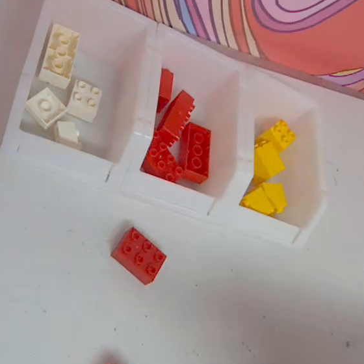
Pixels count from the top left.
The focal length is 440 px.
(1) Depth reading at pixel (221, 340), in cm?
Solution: 48 centimetres.
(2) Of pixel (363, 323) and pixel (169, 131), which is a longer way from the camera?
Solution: Pixel (363, 323).
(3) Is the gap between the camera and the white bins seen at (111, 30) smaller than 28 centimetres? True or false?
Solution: False.
